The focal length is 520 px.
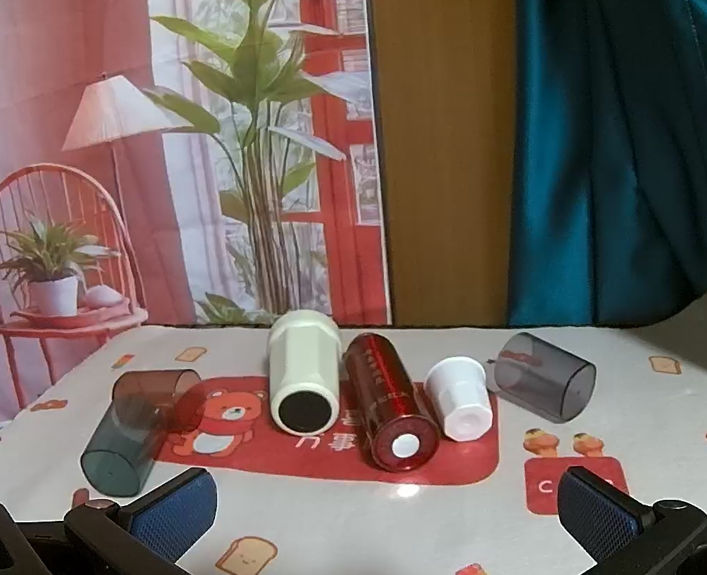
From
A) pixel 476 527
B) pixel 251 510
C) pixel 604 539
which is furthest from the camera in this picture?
pixel 251 510

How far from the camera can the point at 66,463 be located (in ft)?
1.668

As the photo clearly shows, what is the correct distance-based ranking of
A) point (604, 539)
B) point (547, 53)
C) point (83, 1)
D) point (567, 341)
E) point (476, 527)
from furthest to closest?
point (83, 1), point (567, 341), point (547, 53), point (476, 527), point (604, 539)

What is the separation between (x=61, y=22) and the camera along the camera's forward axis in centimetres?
81.2

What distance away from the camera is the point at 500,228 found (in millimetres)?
735

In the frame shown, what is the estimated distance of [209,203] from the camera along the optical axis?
0.950 m

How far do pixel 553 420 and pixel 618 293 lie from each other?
257mm

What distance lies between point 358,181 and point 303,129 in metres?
0.136

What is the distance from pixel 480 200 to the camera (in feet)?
2.465

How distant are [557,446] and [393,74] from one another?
0.628 m

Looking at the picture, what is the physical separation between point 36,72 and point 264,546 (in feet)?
3.204

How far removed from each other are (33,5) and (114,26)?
0.217 m

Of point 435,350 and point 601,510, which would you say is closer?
point 601,510

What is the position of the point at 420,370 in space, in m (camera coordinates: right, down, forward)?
(0.082, 0.102, 0.635)

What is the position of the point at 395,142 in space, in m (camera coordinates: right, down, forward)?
(0.067, -0.246, 0.862)

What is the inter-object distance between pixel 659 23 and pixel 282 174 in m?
0.669

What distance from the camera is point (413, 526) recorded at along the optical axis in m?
0.395

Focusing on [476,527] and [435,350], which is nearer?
[476,527]

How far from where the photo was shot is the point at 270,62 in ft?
2.805

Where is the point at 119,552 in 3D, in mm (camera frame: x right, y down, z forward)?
(-38, 40, 69)

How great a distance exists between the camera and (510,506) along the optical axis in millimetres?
399

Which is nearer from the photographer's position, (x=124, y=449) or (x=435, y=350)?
(x=124, y=449)

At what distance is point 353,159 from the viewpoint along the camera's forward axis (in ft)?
2.998
